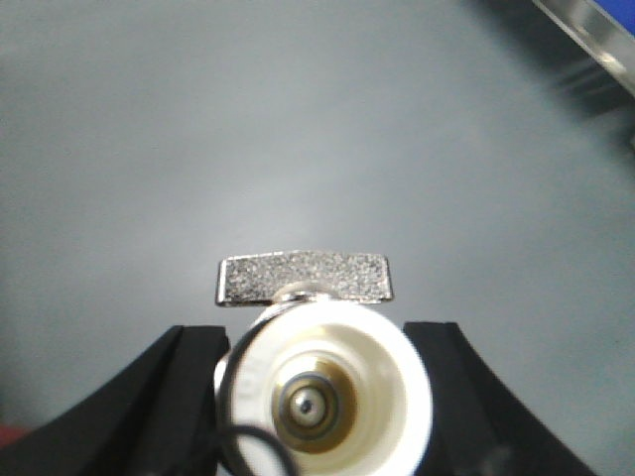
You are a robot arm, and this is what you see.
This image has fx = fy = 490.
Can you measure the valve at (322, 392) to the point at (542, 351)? approx 125.7 centimetres
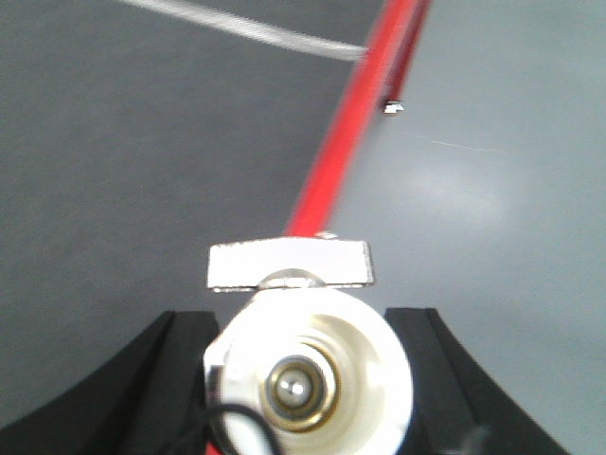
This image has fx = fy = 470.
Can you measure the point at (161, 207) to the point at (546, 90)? approx 154.8 centimetres
